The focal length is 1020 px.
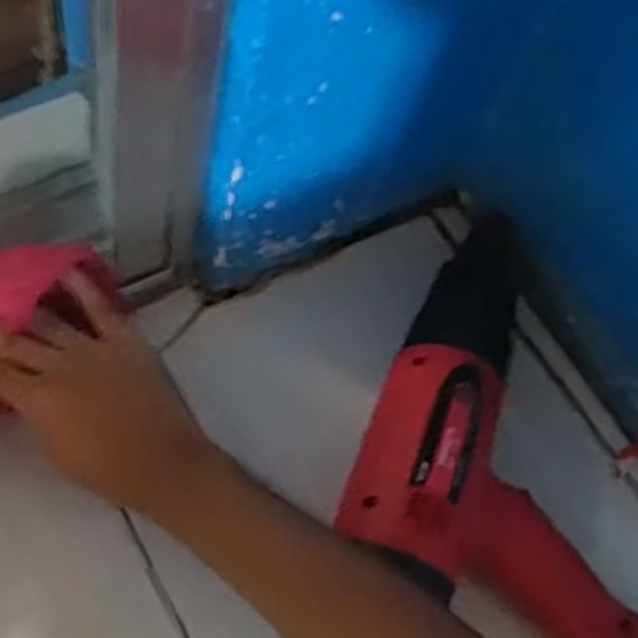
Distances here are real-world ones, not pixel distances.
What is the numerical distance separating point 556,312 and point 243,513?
28.8cm

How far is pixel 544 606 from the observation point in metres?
0.562

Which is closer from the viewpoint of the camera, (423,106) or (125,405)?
(125,405)

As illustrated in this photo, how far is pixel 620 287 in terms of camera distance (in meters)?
0.628

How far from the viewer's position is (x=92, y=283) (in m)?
0.559

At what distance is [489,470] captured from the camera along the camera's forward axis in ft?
1.955

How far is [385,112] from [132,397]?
22.1 centimetres

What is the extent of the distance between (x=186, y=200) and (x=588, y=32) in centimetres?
23.1

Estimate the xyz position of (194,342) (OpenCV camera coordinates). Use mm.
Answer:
(-80, 15, 649)

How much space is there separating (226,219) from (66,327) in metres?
0.121

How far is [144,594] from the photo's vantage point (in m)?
0.550

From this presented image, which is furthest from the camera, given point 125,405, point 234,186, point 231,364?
point 231,364

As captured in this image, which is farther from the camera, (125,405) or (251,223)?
(251,223)

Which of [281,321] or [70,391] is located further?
[281,321]

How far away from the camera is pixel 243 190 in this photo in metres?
0.583

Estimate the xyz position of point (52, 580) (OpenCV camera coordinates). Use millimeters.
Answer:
(-147, 145, 543)

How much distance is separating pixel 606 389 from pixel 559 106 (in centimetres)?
18.2

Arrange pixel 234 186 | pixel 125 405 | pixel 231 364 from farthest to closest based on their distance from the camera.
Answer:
pixel 231 364 → pixel 234 186 → pixel 125 405

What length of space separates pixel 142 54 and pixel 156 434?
18.7cm

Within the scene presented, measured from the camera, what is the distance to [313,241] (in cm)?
67.6

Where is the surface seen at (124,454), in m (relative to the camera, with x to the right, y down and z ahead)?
(-0.099, 0.069, 0.511)

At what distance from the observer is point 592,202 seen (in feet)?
2.037

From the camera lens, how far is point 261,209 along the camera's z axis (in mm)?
609
